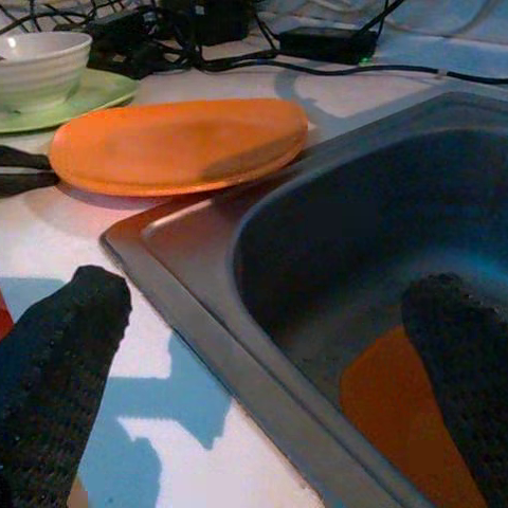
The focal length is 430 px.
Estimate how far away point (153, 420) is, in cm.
18.3
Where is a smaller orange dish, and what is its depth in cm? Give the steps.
Pixel: (199, 145)
Edges: (50, 159), (306, 137)
Apparent size = sqrt((306 - 50)^2 + (159 - 137)^2) = 257 px
True size: about 22.0 cm
Distance from the camera = focal length * true size / apparent size = 430 * 22.0 / 257 = 36.8 cm
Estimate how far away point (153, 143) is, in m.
0.40
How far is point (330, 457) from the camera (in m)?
0.16
